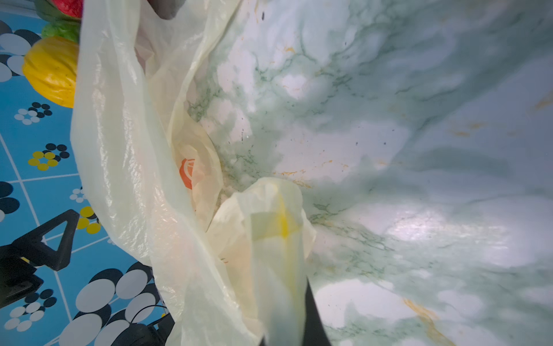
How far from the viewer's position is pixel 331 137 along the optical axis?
143 millimetres

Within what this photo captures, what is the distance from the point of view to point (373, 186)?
13.4cm

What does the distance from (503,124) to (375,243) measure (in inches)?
3.81

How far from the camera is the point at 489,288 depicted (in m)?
0.110

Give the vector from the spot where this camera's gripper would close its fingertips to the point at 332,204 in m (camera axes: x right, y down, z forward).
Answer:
(0.034, -0.023, 0.063)

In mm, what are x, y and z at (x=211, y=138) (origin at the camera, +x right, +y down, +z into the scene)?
(-98, -34, 235)

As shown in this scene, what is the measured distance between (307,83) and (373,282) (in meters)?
0.153

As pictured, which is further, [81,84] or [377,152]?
[81,84]

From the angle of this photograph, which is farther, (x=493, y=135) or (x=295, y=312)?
(x=493, y=135)

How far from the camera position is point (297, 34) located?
0.138 metres

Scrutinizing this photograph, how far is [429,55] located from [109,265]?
836 millimetres

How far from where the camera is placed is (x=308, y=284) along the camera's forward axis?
0.085 metres

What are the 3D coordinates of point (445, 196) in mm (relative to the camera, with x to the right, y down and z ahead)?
(87, 15, 111)

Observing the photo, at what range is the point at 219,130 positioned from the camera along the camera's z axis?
0.728 feet

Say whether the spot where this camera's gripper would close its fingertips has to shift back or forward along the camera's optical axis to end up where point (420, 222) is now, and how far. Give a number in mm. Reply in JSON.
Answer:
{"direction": "forward", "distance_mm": 28}

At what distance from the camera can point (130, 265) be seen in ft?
1.985

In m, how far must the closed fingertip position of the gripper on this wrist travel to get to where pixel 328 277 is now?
0.103

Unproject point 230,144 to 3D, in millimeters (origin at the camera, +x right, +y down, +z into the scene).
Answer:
(-69, -25, 216)

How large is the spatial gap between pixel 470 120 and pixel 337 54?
0.268ft

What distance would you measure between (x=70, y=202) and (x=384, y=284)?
30.27 inches

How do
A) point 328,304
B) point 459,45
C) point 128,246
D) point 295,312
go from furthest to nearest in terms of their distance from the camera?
point 128,246
point 328,304
point 459,45
point 295,312

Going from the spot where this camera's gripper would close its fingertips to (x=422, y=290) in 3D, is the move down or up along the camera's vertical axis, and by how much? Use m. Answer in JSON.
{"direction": "down", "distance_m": 0.028}

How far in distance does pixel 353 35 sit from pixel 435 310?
17.7cm

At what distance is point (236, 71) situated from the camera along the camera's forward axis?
183mm

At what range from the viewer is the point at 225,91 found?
0.198 metres

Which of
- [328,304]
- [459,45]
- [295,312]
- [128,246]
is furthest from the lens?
[128,246]
